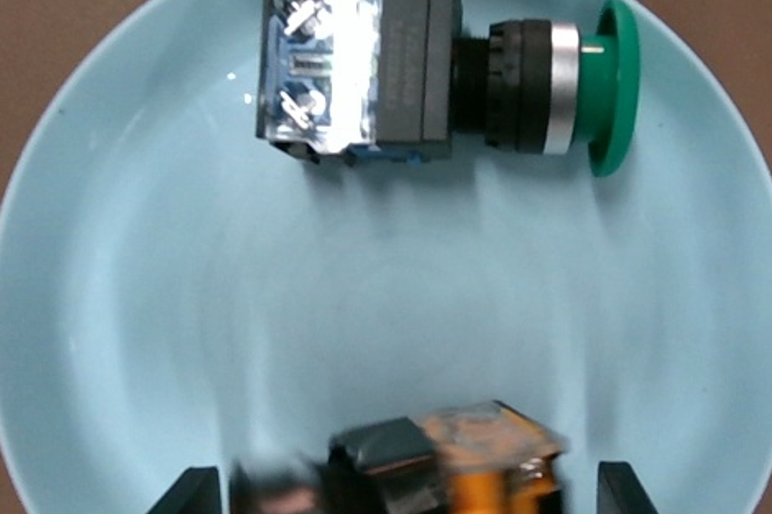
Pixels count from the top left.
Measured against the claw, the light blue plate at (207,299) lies left.
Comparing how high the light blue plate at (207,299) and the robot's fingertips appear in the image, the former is higher.
